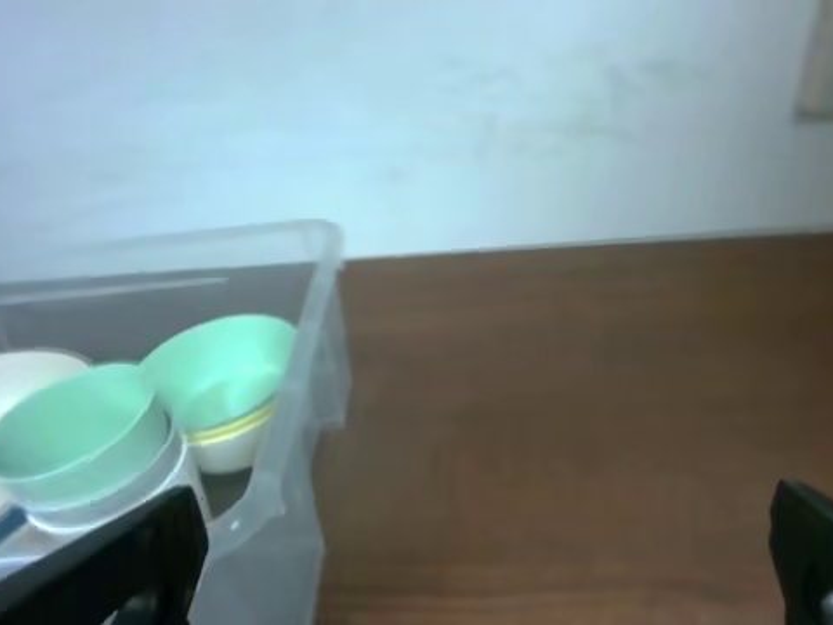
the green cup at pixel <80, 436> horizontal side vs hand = Left
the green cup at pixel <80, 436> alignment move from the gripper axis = Left 8 in / down 5 in
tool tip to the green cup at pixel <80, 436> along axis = 7 in
